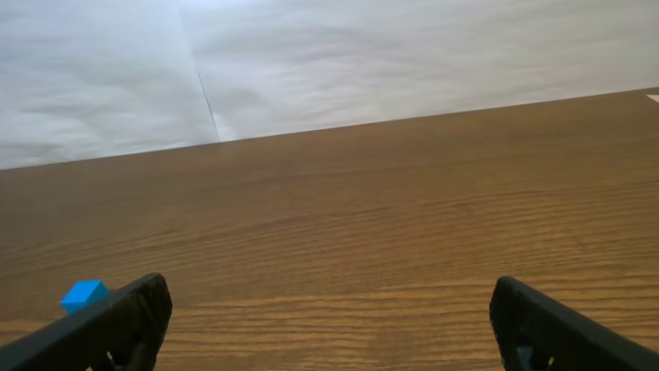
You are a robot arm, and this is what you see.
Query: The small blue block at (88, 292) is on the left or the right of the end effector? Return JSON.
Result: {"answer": "left"}
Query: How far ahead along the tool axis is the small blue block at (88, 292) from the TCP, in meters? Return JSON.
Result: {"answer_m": 0.157}
